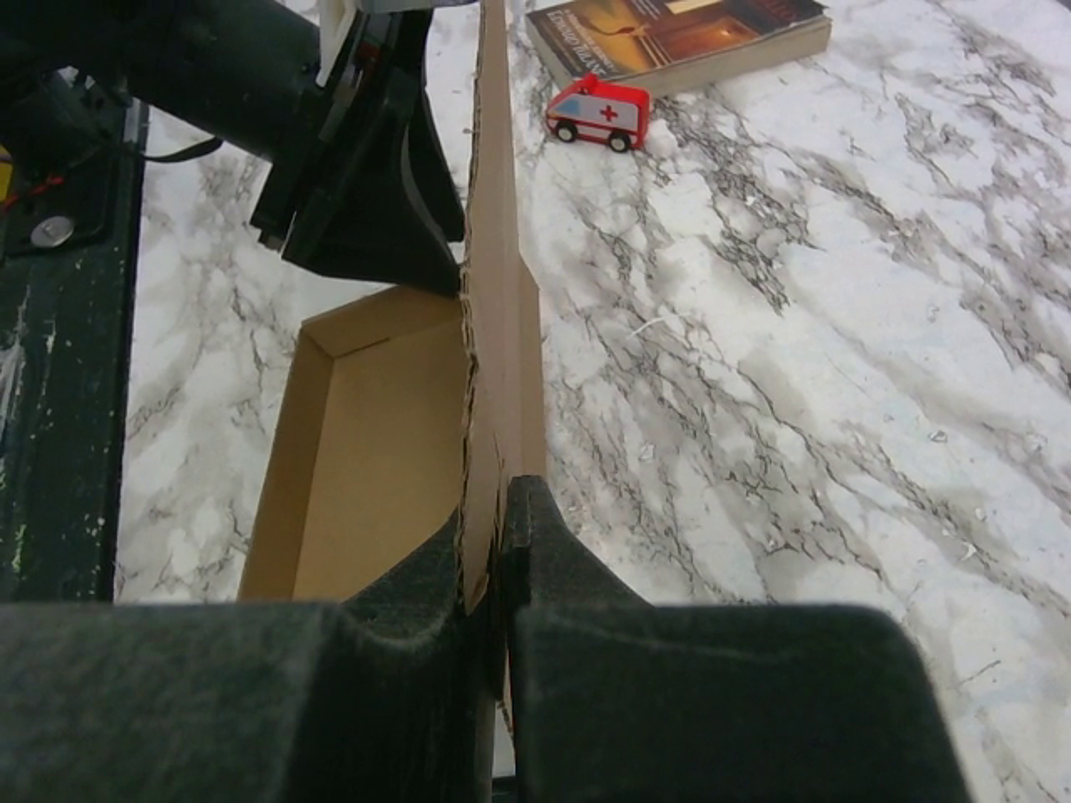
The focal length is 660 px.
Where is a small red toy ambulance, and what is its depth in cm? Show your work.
Position in the image: (596, 109)
Endpoints: (552, 102), (649, 121)
Span in the image = √((649 - 552)² + (121 - 102)²) = 99 px
Physical span ≈ 6.7 cm
Depth = focal length · physical span / span in the image = 660 · 6.7 / 99 = 44.7 cm
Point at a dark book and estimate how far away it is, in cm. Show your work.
Position in the image: (660, 46)
Endpoints: (538, 47), (824, 47)
Span in the image = 824 - 538 = 286 px
Physical span ≈ 21.4 cm
Depth = focal length · physical span / span in the image = 660 · 21.4 / 286 = 49.4 cm
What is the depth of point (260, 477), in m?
0.348
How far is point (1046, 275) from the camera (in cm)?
37.0
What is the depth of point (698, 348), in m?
0.365
